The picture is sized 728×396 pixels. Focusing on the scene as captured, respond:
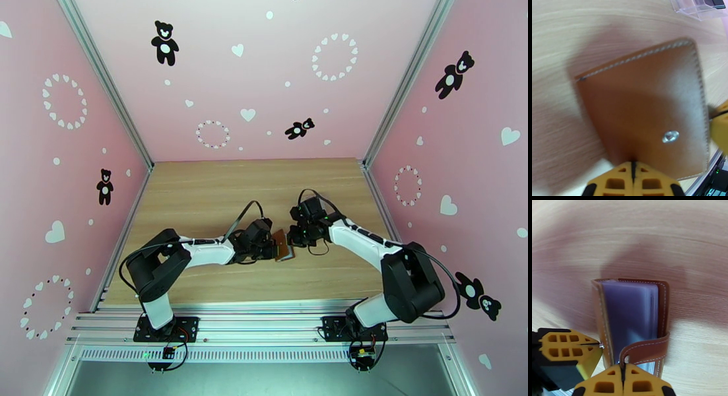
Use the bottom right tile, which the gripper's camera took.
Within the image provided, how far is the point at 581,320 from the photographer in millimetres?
182

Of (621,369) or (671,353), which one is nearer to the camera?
(621,369)

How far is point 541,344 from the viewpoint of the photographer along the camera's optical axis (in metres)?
0.108

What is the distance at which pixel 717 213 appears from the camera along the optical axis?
0.088 metres

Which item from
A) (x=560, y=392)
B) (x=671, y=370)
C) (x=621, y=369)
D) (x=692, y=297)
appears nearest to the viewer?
(x=621, y=369)

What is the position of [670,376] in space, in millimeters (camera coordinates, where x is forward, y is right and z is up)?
(140, 50, -93)

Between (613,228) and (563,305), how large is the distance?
0.435 ft

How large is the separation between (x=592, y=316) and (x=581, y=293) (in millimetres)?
33

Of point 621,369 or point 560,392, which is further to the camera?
point 560,392

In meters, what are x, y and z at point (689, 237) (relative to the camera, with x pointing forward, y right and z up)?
(0.107, 0.054, 0.054)

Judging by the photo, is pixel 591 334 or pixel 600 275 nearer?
pixel 600 275

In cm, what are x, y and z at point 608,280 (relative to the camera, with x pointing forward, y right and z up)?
(14.7, -2.3, 1.9)

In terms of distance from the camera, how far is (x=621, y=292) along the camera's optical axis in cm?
12.0

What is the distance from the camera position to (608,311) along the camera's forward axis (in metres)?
0.128

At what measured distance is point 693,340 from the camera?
12.3 centimetres

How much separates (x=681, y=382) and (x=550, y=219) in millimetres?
310

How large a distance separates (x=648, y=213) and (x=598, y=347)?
144 mm

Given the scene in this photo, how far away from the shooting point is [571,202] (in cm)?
15.1

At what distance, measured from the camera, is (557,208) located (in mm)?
165

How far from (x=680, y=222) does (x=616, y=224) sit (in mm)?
67

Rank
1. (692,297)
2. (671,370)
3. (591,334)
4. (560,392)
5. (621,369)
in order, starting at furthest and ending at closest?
(560,392) > (591,334) > (671,370) > (692,297) > (621,369)

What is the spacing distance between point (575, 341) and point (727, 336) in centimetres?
15.4

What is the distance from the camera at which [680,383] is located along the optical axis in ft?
0.448
